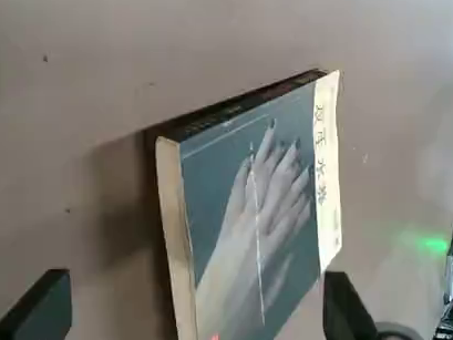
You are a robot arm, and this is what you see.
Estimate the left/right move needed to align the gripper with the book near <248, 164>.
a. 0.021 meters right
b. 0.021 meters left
a

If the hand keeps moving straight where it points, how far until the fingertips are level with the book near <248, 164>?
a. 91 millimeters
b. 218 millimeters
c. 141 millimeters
a

